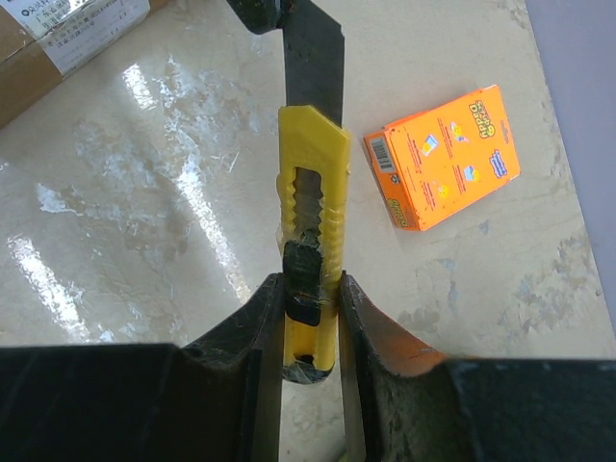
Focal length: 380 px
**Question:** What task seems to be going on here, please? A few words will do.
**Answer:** Gripping and holding a utility knife

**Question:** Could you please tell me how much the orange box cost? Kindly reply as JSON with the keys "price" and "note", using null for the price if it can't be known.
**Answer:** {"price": null, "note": "The photo doesn't show what the orange box cost, so I can't tell."}

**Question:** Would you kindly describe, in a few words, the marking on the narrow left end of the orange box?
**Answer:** A barcode with dark stripes

**Question:** How far back is the point at (423, 190) relative to the yellow utility knife at (313, 173), as seen by the camera (mm)?
**Answer:** 251 millimetres

